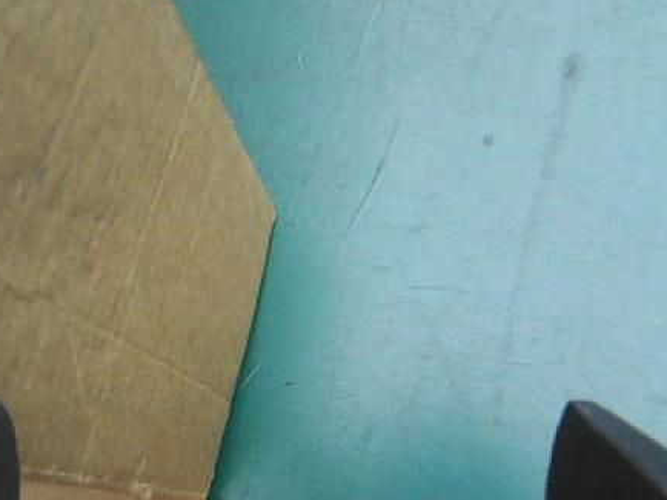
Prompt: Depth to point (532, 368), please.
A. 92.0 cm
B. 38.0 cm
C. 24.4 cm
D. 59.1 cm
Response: C

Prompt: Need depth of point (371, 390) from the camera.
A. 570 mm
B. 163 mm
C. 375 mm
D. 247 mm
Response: D

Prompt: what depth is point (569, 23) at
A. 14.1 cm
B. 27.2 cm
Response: B

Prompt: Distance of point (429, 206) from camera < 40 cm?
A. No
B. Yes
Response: B

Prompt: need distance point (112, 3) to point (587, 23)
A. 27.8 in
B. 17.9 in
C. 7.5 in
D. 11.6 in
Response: C

